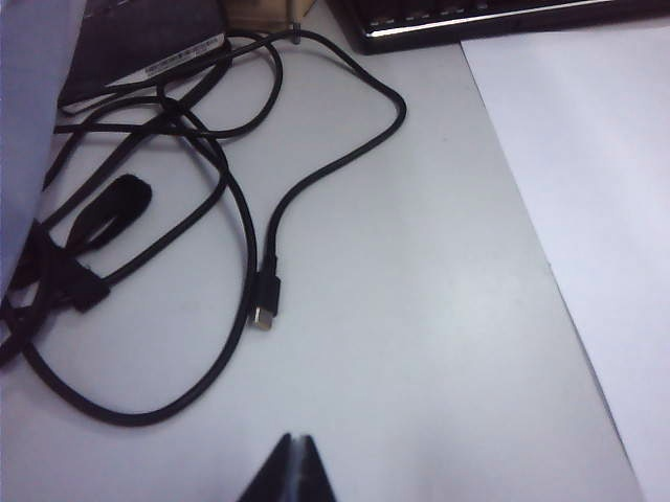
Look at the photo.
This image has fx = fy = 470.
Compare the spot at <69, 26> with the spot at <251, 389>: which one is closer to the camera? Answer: the spot at <251, 389>
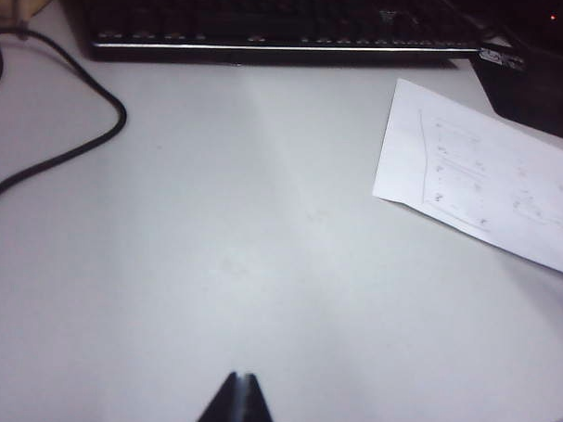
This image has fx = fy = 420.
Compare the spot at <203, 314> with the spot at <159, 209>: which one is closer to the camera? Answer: the spot at <203, 314>
